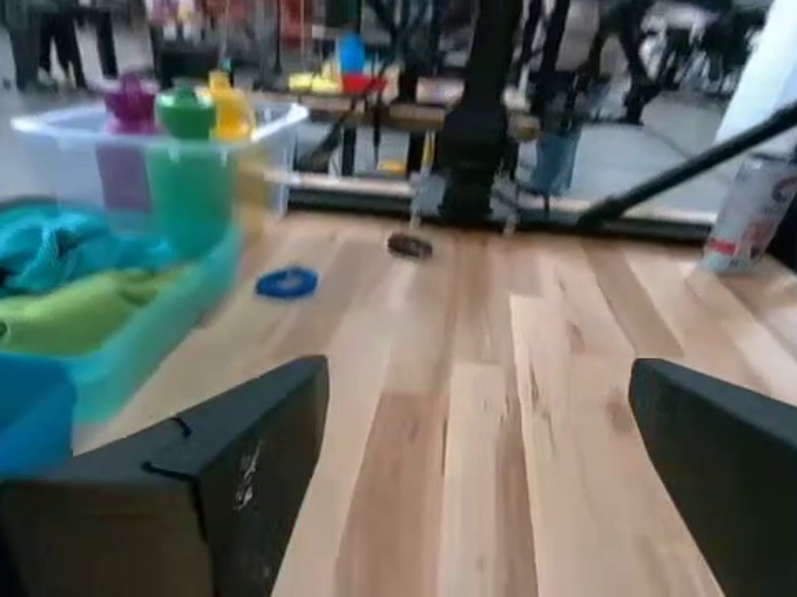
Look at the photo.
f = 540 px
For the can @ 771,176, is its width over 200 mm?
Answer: No.
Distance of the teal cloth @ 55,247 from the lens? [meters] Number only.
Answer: 0.453
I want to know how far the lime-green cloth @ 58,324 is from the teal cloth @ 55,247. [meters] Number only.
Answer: 0.091
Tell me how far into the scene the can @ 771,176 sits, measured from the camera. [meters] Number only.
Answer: 0.679
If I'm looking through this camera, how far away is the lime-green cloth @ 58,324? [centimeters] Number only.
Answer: 39.9
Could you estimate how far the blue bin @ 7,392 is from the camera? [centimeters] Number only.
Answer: 33.1
